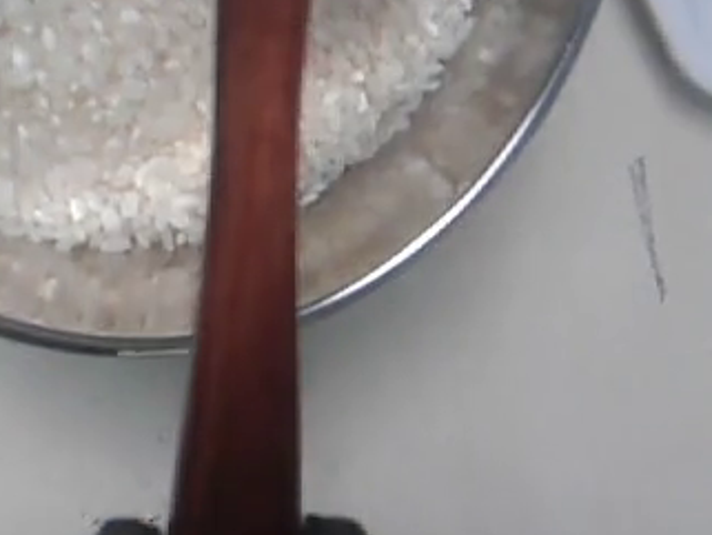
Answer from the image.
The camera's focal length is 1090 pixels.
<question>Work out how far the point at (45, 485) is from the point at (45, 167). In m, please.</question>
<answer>Estimated: 0.098 m.</answer>
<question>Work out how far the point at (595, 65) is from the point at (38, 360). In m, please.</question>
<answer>Estimated: 0.144 m.</answer>
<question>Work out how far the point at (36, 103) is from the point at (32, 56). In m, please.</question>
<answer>Estimated: 0.007 m.</answer>
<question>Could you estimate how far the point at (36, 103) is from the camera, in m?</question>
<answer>Depth: 0.177 m.</answer>
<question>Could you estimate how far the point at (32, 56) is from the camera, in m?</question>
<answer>The point at (32, 56) sits about 0.175 m away.</answer>
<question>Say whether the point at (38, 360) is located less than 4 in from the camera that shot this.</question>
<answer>No</answer>
